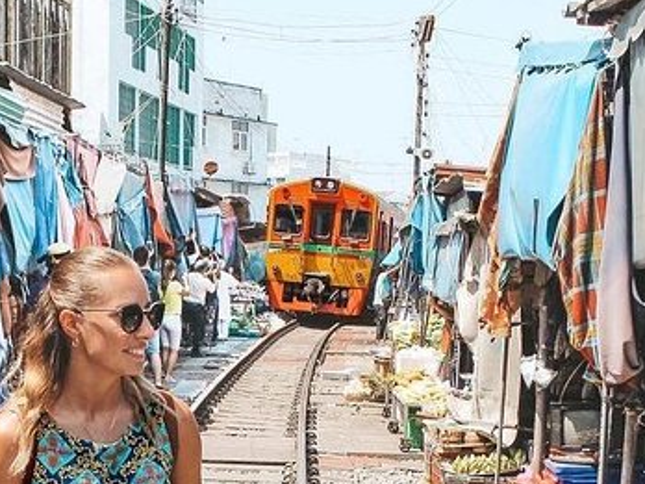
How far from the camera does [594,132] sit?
5991mm

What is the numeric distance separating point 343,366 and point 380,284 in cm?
512

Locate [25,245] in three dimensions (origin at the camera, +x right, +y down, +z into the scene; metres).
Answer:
(-2.56, 0.03, 10.34)

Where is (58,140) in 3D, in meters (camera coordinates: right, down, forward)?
(-2.72, -1.05, 12.40)

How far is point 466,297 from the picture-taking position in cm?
1307

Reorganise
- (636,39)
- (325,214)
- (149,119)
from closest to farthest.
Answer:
(636,39) → (325,214) → (149,119)

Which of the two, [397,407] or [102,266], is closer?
[102,266]

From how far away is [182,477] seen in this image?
9.93 feet

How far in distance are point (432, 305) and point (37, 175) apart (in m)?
9.49

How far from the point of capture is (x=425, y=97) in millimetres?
33642

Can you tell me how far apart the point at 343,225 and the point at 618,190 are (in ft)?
81.3

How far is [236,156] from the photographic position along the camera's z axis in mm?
60342

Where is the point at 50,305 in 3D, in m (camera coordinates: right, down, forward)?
(-0.68, 0.16, 2.99)

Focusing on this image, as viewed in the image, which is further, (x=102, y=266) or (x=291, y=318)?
(x=291, y=318)

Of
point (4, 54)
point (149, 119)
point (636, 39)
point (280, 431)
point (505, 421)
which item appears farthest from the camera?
point (149, 119)

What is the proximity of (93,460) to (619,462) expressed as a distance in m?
7.30

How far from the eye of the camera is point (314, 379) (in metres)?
20.6

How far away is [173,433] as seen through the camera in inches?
120

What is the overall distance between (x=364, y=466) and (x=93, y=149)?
15.5 feet

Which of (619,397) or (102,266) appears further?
(619,397)

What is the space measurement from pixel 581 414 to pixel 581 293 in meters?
4.20

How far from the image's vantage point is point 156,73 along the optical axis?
134 feet

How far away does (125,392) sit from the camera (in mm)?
3026
